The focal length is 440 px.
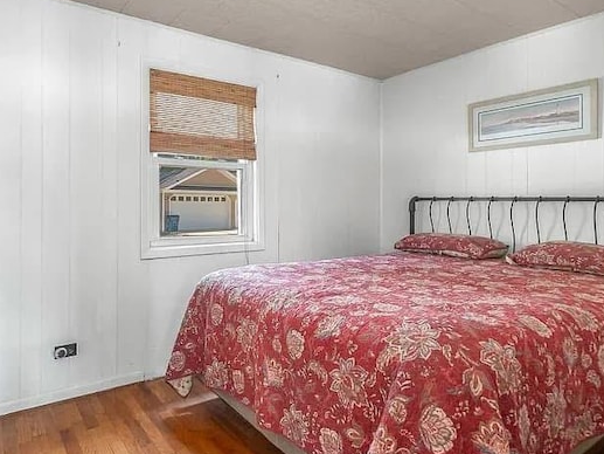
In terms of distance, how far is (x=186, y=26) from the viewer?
2.92 metres

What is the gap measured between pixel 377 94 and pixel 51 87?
9.41 feet

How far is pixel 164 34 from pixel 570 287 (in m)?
2.78

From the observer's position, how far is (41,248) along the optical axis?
2450mm

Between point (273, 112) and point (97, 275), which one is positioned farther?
point (273, 112)

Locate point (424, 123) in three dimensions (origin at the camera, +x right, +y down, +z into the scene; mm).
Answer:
(1064, -903, 3938)

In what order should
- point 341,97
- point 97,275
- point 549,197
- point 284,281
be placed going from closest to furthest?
point 284,281, point 97,275, point 549,197, point 341,97

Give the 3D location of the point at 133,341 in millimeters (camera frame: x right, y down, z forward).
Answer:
(-1093, 739, 2810)

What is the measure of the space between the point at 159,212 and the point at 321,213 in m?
1.45

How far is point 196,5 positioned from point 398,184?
2362 mm

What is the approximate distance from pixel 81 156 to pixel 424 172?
9.05 ft

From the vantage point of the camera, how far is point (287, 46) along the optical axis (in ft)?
10.9

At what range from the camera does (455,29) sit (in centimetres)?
311

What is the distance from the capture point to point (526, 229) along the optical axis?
3.30 m

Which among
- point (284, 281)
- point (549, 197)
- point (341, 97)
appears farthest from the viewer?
point (341, 97)

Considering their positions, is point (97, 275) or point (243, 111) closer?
point (97, 275)

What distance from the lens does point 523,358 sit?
140 centimetres

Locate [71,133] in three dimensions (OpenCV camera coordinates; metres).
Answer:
(-1.36, -0.55, 2.54)

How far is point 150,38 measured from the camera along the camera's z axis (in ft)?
9.32

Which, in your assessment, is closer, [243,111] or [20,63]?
[20,63]

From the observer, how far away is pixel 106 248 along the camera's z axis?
2687mm

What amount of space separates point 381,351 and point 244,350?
32.9 inches

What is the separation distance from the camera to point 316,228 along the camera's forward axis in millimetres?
3806
